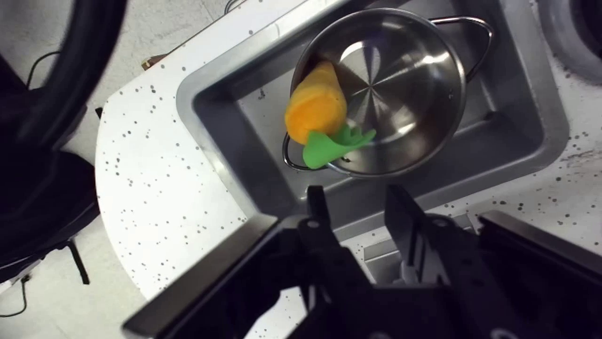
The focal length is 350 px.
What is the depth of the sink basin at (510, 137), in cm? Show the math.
Physical span ~ 24.5 cm
Edge pixels: (210, 161), (542, 42)
Apparent span = sqrt((542 - 210)**2 + (161 - 42)**2) = 353 px
Depth = focal length * physical span / apparent span = 350 * 24.5 / 353 = 24.3 cm
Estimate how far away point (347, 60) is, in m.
0.264
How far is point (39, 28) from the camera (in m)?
0.831
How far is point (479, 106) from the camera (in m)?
0.272
